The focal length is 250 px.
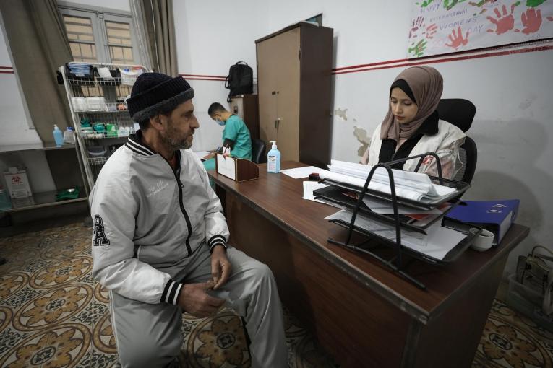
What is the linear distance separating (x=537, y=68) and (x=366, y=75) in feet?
4.50

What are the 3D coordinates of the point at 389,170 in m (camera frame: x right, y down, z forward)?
(0.29, -0.03, 0.65)

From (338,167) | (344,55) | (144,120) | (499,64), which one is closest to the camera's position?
(338,167)

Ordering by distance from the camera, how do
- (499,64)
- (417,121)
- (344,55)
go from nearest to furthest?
1. (417,121)
2. (499,64)
3. (344,55)

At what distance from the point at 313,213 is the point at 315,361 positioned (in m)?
0.81

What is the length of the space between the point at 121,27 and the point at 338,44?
8.94 ft

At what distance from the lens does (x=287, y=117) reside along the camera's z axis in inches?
124

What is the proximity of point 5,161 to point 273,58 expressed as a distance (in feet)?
10.7

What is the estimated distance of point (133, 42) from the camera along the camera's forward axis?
3258 millimetres

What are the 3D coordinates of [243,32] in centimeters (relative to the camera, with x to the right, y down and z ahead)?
(-52, -236, 391)

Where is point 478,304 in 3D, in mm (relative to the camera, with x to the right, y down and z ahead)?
(755, 452, 936)

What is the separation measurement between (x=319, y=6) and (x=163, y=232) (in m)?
3.26

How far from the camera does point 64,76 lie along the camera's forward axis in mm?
2547

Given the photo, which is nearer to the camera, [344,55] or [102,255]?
[102,255]

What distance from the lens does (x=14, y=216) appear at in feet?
9.25

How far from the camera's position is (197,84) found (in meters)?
3.74

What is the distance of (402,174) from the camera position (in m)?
0.74

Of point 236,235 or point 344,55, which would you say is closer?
point 236,235

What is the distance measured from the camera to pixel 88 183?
286cm

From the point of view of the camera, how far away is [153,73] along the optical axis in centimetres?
107

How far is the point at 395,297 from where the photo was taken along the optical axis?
631 millimetres

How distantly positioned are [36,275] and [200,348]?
163cm

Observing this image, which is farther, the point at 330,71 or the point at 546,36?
the point at 330,71
